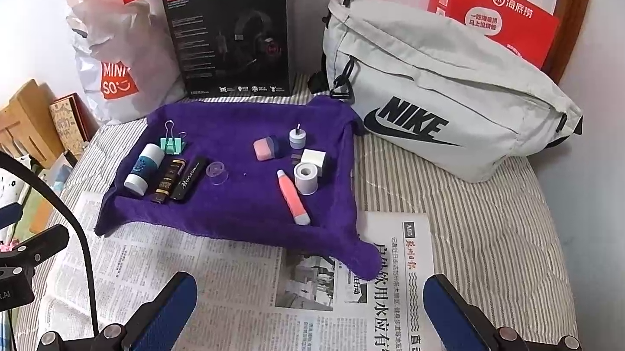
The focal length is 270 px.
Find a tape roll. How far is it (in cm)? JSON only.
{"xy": [306, 170], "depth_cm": 32.7}
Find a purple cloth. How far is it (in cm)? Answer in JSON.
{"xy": [245, 209], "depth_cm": 32.3}
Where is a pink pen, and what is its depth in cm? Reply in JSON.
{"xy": [289, 192], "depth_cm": 32.4}
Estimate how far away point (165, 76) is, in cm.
41.1
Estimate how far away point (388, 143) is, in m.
0.398
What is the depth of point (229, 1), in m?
0.313
